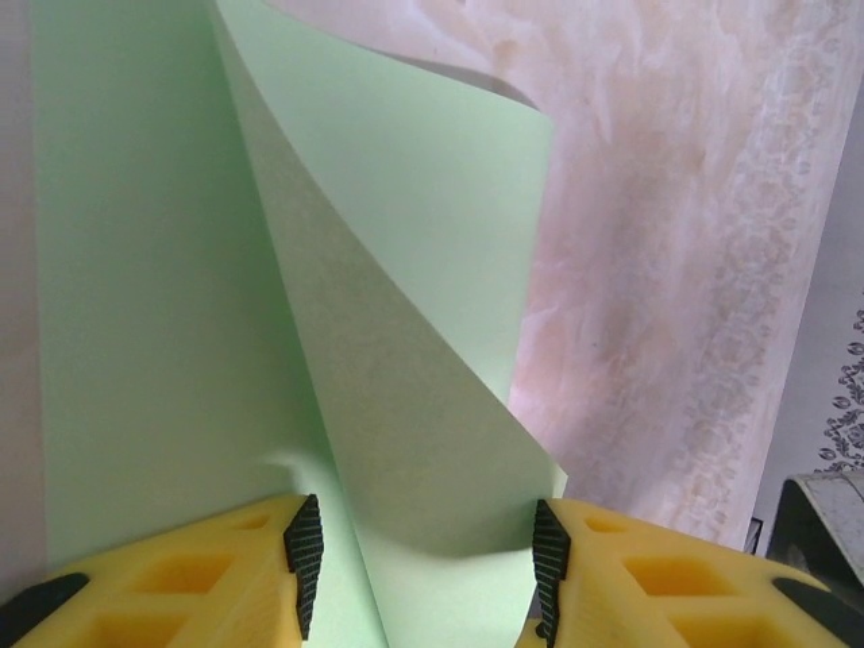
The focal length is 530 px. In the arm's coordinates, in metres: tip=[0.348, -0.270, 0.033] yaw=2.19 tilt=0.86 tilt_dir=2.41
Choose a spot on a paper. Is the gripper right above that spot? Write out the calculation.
Paper: at (405, 336)
Where the gripper would land: (423, 520)
Offset right in the image ≈ -0.002 m
Offset up in the image ≈ 0.033 m
Image right, in the arm's axes = (cos(yaw), sin(yaw)) = (cos(2.19), sin(2.19)) = (-0.580, 0.814)
Image up, in the arm's axes = (-sin(yaw), cos(yaw)) = (-0.814, -0.580)
Move = offset right * image right + offset up * image up = -0.002 * (-0.580, 0.814) + 0.033 * (-0.814, -0.580) = (-0.026, -0.021) m
Goal = tip + move = (0.348, -0.270) + (-0.026, -0.021) = (0.322, -0.291) m
Distance to move = sqrt((-0.026)^2 + (-0.021)^2) = 0.033 m
Lined up (within 0.02 m)? 0.033 >= 0.02, so no
